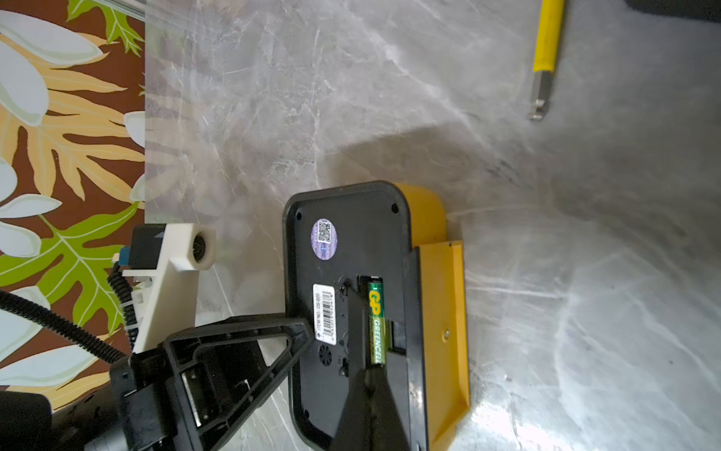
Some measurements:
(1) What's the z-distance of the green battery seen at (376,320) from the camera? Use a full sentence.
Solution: From the lens, the green battery seen at (376,320) is about 15.0 cm away.
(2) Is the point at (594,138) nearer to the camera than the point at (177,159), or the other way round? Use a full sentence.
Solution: In the comparison between the point at (177,159) and the point at (594,138), the closer to the camera is the point at (594,138).
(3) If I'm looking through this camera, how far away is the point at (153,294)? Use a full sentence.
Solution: The camera is separated from the point at (153,294) by 20.0 cm.
